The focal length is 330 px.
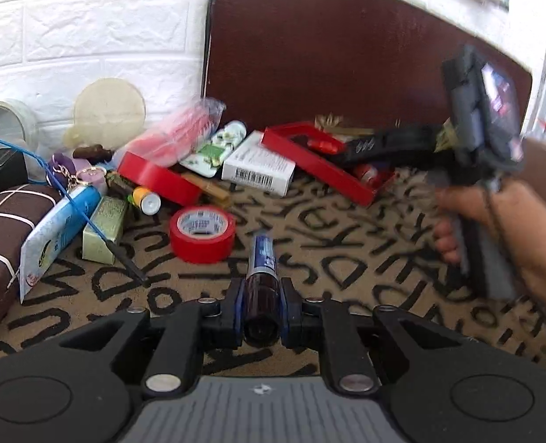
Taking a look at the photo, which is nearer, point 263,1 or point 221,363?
point 221,363

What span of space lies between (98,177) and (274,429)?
0.773 ft

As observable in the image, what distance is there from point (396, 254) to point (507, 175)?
0.115 meters

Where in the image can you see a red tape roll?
(202, 232)

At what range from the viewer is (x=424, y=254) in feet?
0.871

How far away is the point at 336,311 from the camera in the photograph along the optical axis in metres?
0.094

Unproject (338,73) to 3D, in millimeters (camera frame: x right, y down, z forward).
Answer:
(94, -206, 416)

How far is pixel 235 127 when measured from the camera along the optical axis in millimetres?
371

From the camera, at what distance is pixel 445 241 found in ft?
0.818

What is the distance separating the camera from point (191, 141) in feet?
1.001

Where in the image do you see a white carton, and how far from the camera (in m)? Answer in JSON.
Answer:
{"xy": [258, 169], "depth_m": 0.319}

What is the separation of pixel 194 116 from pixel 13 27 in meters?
0.240

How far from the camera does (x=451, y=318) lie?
20.5 cm

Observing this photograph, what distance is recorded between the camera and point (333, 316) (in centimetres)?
9.1

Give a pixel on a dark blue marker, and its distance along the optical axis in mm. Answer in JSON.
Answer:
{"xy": [261, 272], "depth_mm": 132}

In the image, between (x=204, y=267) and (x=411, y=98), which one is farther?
(x=411, y=98)

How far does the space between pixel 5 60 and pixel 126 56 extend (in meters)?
0.149

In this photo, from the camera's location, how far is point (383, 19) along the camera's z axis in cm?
38.8

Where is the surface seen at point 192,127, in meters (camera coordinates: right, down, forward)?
(-0.080, -0.094, 0.309)

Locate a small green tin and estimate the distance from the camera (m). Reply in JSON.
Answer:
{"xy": [105, 227], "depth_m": 0.190}

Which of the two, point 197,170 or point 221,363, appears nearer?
point 221,363
